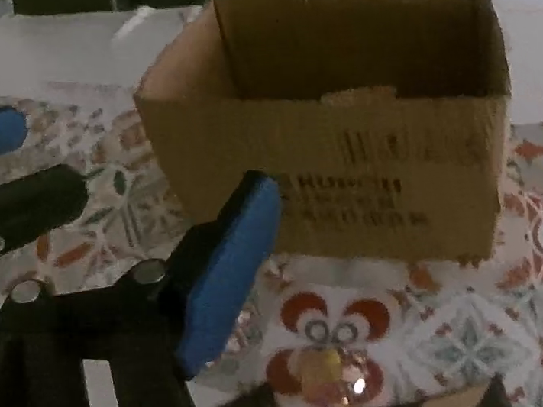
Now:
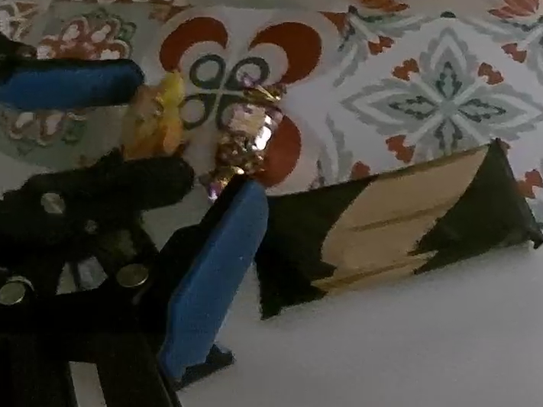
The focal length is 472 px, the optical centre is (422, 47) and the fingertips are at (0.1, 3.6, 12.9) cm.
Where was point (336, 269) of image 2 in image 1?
out of view
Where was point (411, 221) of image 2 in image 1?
out of view
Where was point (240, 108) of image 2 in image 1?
[345, 369]
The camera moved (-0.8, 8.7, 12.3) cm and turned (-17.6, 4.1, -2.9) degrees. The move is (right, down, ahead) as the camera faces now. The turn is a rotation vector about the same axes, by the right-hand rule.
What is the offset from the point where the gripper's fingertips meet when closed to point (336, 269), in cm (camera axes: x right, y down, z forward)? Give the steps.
In image 1: out of view, so can't triangulate
Depth ≈ 12.3 cm
Right of the camera ≈ -2.5 cm
Down from the camera ≈ 6.4 cm
Offset = (right, down, depth) - fingertips = (-2.5, 6.4, 12.3) - (0.1, 3.6, 12.9) = (-2.6, 2.8, -0.6) cm
Between the fingers? no
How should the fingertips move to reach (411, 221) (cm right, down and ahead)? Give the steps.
In image 1: out of view, so can't triangulate
Depth ≈ 13.4 cm
Right of the camera ≈ -0.3 cm
Down from the camera ≈ 5.2 cm
Offset = (right, down, depth) - fingertips = (-0.3, 5.2, 13.4) - (0.1, 3.6, 12.9) = (-0.4, 1.6, 0.5) cm
Between the fingers? maybe
